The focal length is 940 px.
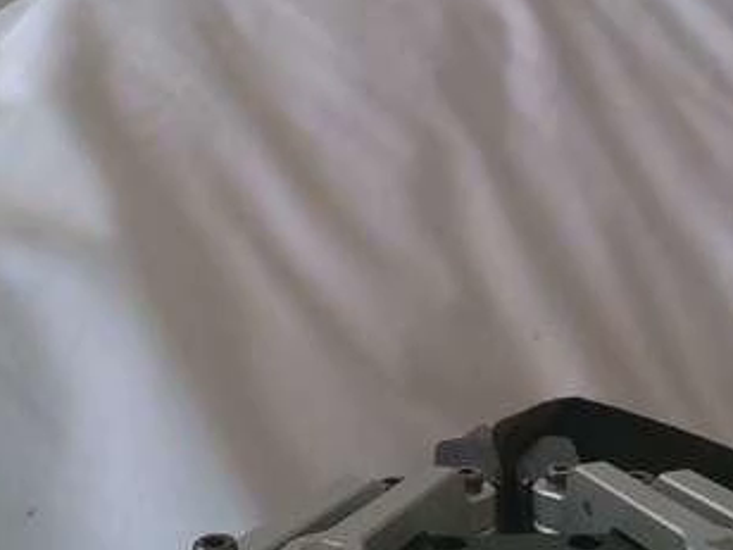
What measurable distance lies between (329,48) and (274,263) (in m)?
0.139

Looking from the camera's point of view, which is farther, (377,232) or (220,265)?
(377,232)

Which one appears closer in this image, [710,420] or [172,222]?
[172,222]

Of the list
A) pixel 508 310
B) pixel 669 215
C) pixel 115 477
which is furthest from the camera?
pixel 669 215

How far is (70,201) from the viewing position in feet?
0.778

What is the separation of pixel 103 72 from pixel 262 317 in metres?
0.112

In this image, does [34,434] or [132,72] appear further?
[132,72]

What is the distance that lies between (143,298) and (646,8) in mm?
479

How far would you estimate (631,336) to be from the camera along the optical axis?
30.8cm

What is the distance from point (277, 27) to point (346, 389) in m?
0.187

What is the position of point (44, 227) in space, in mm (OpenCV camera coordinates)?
(-75, -11, 227)

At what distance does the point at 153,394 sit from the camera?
0.202 metres

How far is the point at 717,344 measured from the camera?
0.329 meters

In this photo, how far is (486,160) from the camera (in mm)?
348

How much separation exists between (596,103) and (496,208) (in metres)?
0.141

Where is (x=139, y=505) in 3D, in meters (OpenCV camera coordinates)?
(-0.043, 0.043, 0.183)

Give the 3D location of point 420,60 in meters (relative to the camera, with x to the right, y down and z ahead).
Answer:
(0.022, -0.089, 0.385)

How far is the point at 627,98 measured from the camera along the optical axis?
0.461m

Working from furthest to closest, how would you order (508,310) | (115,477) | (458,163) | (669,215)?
(669,215) > (458,163) > (508,310) > (115,477)

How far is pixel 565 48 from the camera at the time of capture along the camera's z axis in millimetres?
474

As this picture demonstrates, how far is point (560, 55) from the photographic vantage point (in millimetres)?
462

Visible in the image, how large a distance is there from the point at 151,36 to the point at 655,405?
0.693ft

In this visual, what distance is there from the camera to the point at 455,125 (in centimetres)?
35.5
